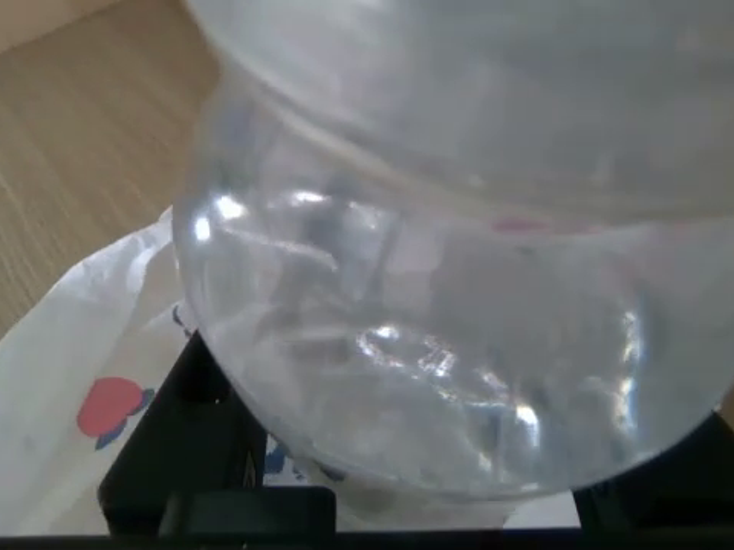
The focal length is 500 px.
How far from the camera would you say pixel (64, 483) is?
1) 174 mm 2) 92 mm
1

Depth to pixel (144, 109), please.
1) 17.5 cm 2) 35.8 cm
2

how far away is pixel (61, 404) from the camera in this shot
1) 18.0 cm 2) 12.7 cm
1

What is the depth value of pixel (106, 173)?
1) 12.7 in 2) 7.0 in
1

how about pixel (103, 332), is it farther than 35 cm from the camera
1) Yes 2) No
2

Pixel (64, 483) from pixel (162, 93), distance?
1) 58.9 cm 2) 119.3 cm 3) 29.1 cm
3

